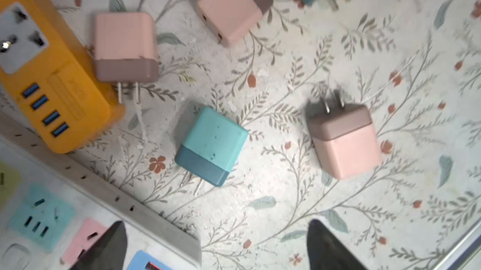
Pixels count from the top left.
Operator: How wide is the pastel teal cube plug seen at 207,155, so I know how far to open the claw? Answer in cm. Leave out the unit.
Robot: 4
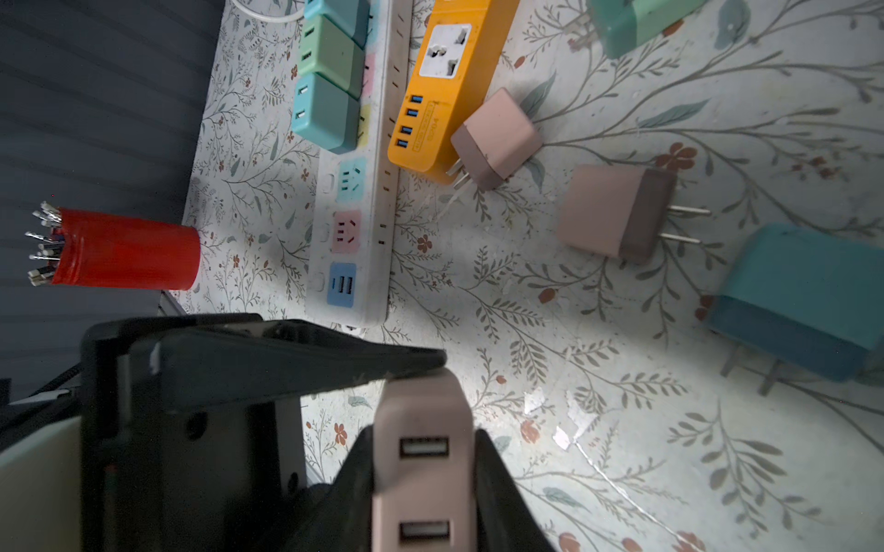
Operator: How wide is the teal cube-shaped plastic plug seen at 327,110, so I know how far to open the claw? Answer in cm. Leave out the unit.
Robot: 5
